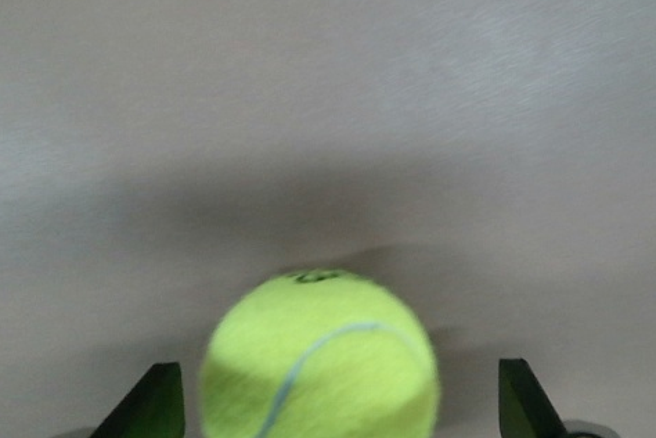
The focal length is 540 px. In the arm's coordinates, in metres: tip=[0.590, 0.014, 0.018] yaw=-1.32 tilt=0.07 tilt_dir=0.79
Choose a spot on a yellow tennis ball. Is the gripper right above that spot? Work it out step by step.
Yellow tennis ball: at (320, 373)
Where the gripper would land: (341, 370)
Offset right in the image ≈ -0.002 m
Offset up in the image ≈ 0.014 m
Image right, in the arm's axes = (cos(yaw), sin(yaw)) = (cos(-1.32), sin(-1.32)) = (0.248, -0.969)
Image up, in the arm's axes = (-sin(yaw), cos(yaw)) = (0.969, 0.248)
Move = offset right * image right + offset up * image up = -0.002 * (0.248, -0.969) + 0.014 * (0.969, 0.248) = (0.013, 0.005) m
New position = tip + move = (0.590, 0.014) + (0.013, 0.005) = (0.603, 0.019) m
Distance to move = sqrt(0.013^2 + 0.005^2) = 0.014 m
Lined up (within 0.02 m)? 0.014 < 0.02, so yes
